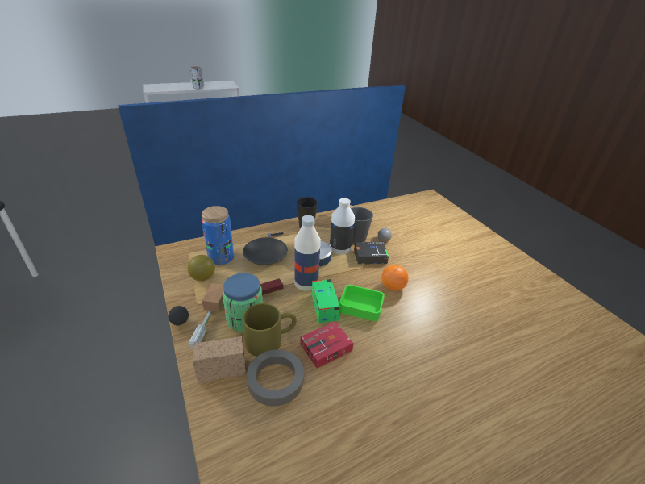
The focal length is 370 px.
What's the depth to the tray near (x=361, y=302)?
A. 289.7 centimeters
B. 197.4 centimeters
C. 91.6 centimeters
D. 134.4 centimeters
C
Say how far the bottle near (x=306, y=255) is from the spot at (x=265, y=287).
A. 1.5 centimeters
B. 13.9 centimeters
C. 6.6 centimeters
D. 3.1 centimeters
B
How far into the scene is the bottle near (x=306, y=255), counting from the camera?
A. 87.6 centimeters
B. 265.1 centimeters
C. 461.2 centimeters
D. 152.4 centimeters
A
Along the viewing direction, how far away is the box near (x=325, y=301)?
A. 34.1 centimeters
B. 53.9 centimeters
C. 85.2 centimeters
C
